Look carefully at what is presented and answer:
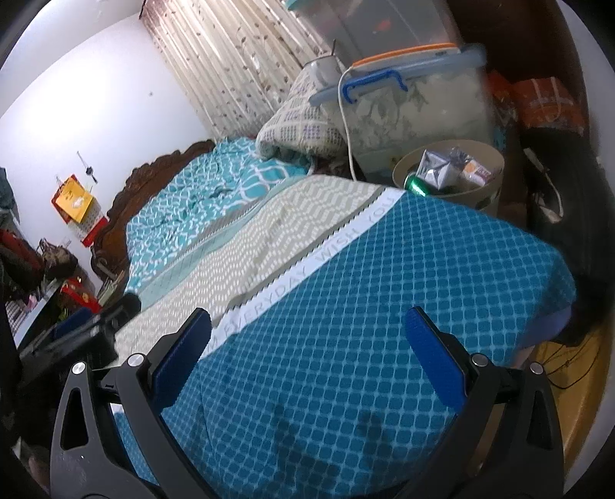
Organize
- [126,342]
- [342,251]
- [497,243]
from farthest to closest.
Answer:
[126,342]
[342,251]
[497,243]

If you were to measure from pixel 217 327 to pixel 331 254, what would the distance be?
0.623 feet

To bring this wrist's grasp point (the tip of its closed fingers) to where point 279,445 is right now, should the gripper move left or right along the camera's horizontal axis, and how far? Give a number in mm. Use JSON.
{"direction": "left", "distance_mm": 24}

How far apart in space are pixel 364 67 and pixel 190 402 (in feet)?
2.104

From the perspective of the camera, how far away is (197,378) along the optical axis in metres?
0.241

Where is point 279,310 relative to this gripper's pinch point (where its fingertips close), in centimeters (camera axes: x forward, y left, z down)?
(14.6, 3.4, 4.0)

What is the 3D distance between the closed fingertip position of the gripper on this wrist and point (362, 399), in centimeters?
9.4

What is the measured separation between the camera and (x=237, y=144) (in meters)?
1.881

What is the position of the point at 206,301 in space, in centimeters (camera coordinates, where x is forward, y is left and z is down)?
(38.6, 17.7, 9.7)

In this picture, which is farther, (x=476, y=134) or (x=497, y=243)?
(x=476, y=134)

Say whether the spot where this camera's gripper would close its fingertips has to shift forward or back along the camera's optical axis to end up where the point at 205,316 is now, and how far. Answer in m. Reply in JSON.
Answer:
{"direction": "back", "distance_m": 0.025}

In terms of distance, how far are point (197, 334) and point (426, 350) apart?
0.102 metres

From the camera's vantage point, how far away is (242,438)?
0.520 ft

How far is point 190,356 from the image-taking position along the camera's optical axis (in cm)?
8.6

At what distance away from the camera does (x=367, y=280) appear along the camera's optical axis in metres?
0.244

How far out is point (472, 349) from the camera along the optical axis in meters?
0.132

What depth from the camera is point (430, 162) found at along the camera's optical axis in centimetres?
29.6

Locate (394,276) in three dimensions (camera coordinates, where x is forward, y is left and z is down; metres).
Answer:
(0.228, -0.089, 0.031)

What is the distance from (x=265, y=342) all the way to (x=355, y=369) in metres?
0.112

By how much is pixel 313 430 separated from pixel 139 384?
0.494 feet

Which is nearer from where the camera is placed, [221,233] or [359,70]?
[359,70]

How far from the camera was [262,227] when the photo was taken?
0.499 metres

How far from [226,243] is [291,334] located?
38.6cm

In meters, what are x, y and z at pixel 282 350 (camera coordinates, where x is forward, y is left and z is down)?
(0.226, 0.025, 0.107)

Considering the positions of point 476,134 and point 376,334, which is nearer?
point 376,334

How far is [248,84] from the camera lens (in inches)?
55.77

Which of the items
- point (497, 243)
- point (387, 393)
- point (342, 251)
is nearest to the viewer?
point (387, 393)
